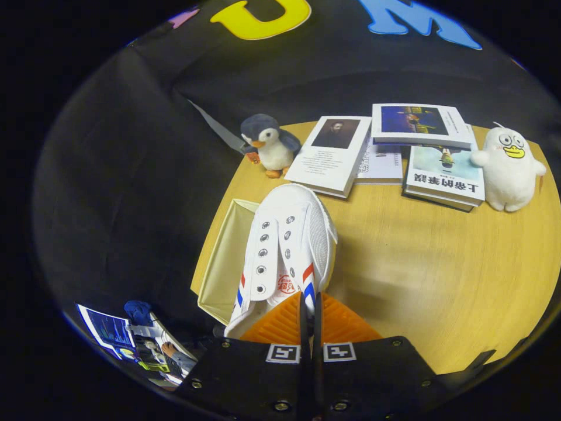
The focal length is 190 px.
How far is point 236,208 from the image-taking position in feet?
1.318

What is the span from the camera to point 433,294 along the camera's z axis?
9.70 inches

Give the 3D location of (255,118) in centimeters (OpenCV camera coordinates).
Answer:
(-7.2, -26.5, 43.6)

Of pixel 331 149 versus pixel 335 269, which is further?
pixel 331 149

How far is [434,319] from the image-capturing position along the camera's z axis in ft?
0.715

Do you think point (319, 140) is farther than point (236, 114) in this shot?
No

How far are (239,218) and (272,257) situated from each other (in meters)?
0.275

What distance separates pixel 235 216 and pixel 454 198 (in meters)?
0.456

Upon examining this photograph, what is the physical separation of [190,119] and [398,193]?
1.066 meters

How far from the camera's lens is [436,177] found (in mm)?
279

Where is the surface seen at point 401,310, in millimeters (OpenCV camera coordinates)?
(226, 225, 269)

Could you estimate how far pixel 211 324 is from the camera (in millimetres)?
1093

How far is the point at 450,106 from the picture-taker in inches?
12.99

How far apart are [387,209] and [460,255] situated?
0.209m

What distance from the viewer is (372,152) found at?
1.421ft

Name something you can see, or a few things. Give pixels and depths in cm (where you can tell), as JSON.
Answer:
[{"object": "storage box", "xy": [227, 257], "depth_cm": 38.3}, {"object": "yellow beak", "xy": [515, 153]}, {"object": "shoe", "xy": [288, 246], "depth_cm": 14.8}]

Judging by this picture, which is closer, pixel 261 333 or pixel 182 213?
pixel 261 333

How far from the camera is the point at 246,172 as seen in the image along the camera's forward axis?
2.421 feet
